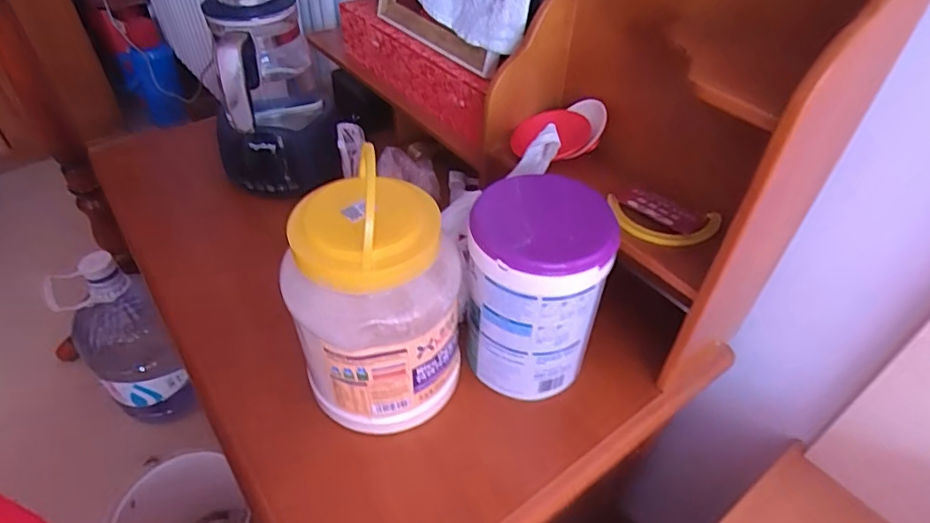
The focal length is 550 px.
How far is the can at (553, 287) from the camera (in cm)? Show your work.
Opposite edges: (543, 175), (543, 399)
Physical span ~ 21.7 cm
Span in the image = 399 - 175 = 224 px
Depth = focal length * physical span / span in the image = 550 * 21.7 / 224 = 53.3 cm
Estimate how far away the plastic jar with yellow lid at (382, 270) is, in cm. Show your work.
Opposite edges: (361, 148), (443, 407)
Physical span ~ 24.2 cm
Span in the image = sqrt((443 - 361)**2 + (407 - 148)**2) = 272 px
Depth = focal length * physical span / span in the image = 550 * 24.2 / 272 = 48.9 cm
